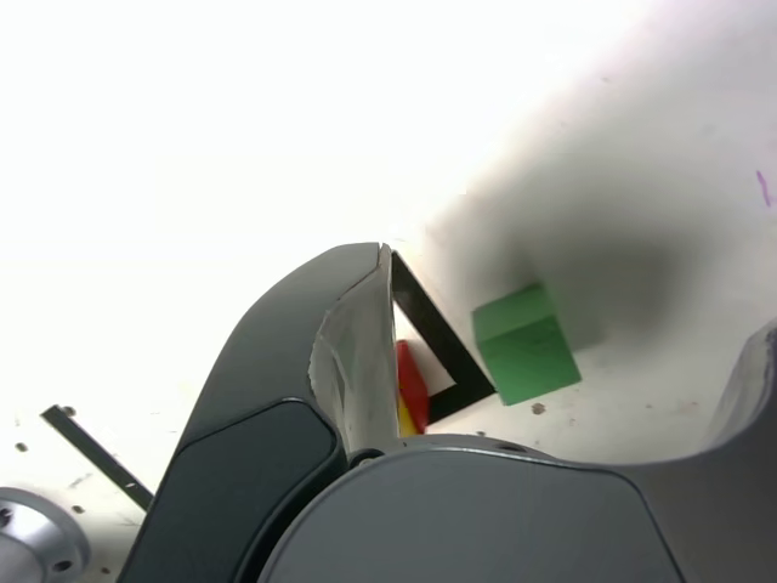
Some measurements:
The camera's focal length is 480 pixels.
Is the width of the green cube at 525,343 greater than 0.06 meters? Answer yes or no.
no
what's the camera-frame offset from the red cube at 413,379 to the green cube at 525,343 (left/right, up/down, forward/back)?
right 0.050 meters, up 0.026 meters and back 0.049 meters
